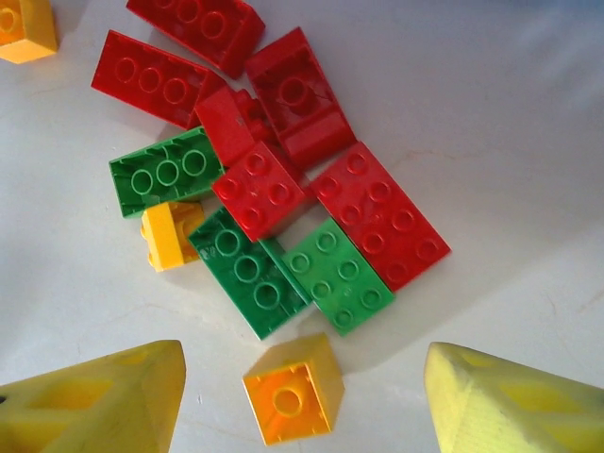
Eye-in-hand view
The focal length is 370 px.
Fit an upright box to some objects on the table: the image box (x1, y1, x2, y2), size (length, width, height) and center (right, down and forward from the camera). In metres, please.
yellow toy brick: [243, 334, 344, 445]; [0.034, 0.033, 0.043]; [-0.001, 0.072, 0.176] m
yellow toy brick: [142, 202, 205, 272]; [0.031, 0.028, 0.032]; [-0.065, 0.005, 0.194] m

